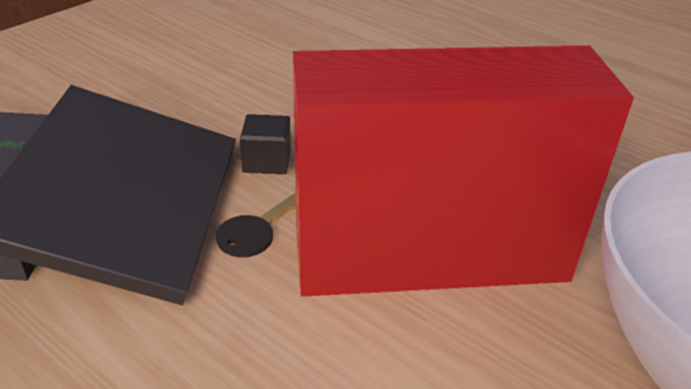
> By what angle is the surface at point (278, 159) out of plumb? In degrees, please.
0°
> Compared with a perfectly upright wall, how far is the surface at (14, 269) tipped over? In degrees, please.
0°
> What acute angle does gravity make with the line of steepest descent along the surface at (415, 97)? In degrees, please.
89°
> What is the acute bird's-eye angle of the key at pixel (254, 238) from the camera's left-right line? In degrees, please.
67°
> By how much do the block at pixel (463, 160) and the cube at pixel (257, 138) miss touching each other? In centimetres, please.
3.9 centimetres
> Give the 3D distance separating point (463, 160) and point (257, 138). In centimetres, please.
11.4 centimetres
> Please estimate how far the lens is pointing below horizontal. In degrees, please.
39°
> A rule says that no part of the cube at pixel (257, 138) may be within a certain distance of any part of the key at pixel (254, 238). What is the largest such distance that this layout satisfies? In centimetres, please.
1.6 centimetres
